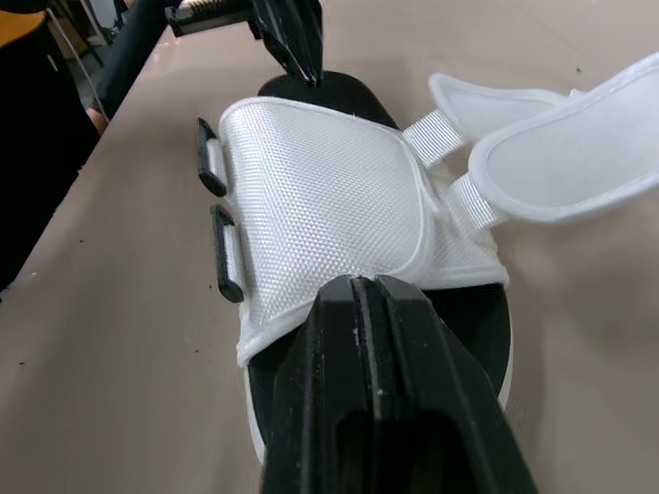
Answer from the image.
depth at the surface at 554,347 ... 16.2 centimeters.
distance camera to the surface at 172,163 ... 28.2 centimeters.
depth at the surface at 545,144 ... 14.2 centimeters.
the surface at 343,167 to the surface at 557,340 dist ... 11.3 centimeters.
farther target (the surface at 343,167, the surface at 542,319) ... The surface at 542,319.
